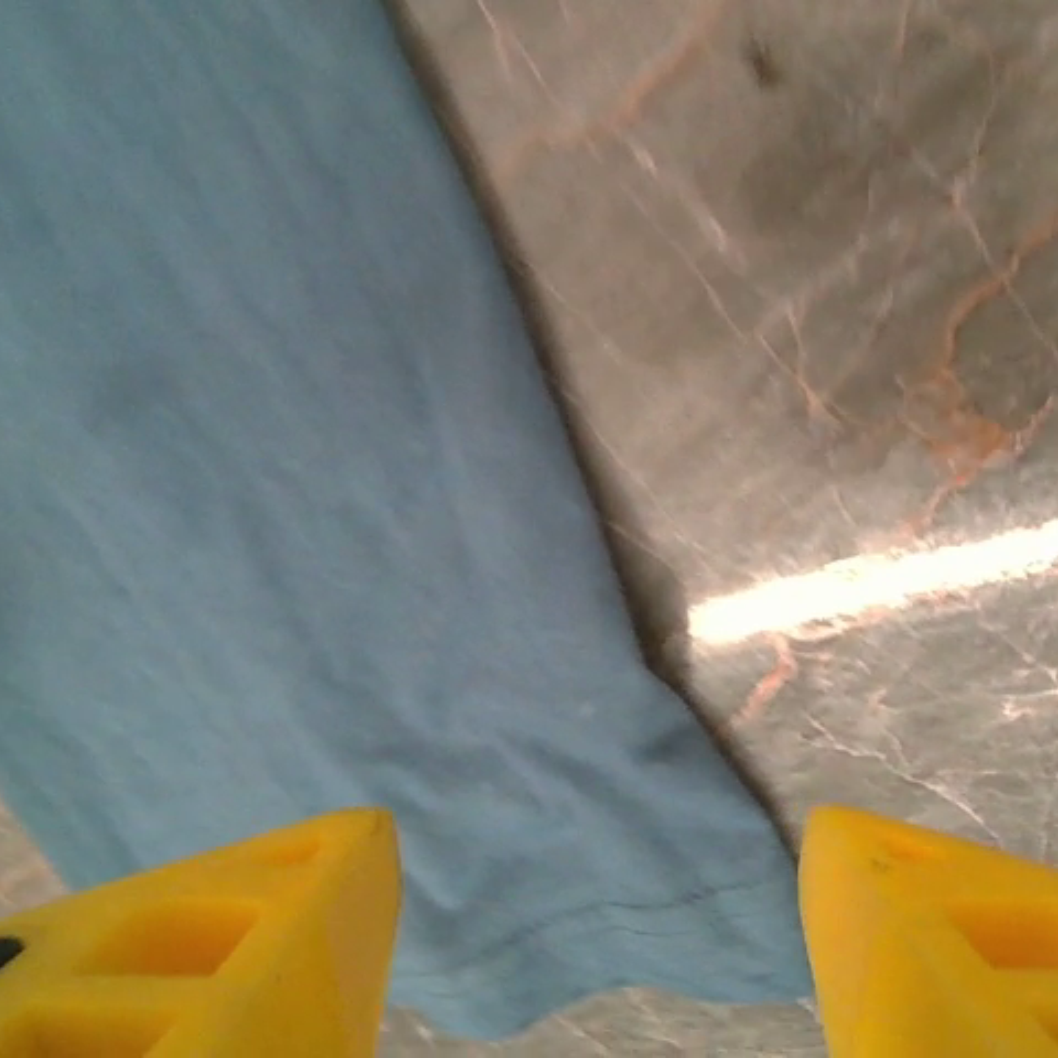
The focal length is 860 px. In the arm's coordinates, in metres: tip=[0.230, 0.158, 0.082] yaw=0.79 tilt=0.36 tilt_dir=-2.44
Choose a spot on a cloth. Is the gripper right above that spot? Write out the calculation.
Cloth: at (245, 560)
Spot straight below the gripper: (732, 577)
Gap right in the picture ≈ -0.104 m
Gap up in the picture ≈ -0.013 m
Picture right, in the arm's axes = (cos(yaw), sin(yaw)) = (cos(0.79), sin(0.79)) = (0.704, 0.710)
Picture up, in the arm's axes = (-sin(yaw), cos(yaw)) = (-0.710, 0.704)
Move = gap right × picture right + gap up × picture up = -0.104 × (0.704, 0.710) + (-0.013) × (-0.710, 0.704) = (-0.064, -0.083) m
Target = tip + move = (0.230, 0.158) + (-0.064, -0.083) = (0.166, 0.075) m
Distance to move = √((-0.064)² + (-0.083)²) = 0.105 m
Lined up (within 0.02 m)? 0.105 ≥ 0.02, so no
